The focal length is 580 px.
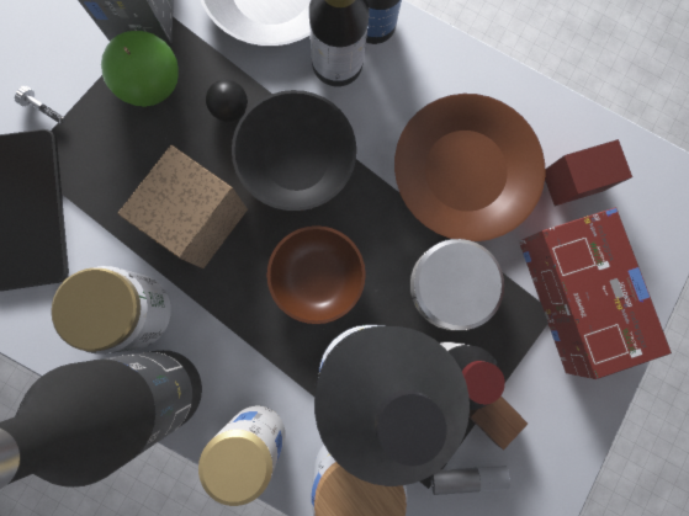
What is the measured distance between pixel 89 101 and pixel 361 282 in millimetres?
327

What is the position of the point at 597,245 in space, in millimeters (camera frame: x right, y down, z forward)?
(226, -11, 514)

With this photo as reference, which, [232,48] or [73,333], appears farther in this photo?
[232,48]

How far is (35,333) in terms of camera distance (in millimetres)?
559

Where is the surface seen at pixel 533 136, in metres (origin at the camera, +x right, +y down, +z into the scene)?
(0.188, -0.122, 0.573)

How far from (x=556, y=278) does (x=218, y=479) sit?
0.327 m

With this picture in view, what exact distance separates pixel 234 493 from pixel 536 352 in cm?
31.5

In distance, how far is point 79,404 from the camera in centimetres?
33.7

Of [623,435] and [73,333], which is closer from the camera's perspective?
[73,333]

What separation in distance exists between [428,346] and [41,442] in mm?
204

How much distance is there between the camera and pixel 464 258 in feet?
1.770

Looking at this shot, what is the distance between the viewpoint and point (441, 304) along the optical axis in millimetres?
534

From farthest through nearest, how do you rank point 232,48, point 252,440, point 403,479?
point 232,48 → point 252,440 → point 403,479

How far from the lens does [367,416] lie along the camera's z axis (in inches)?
10.97

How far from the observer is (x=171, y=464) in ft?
4.185

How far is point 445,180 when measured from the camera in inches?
22.91

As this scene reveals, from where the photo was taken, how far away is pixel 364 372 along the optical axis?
0.299 meters
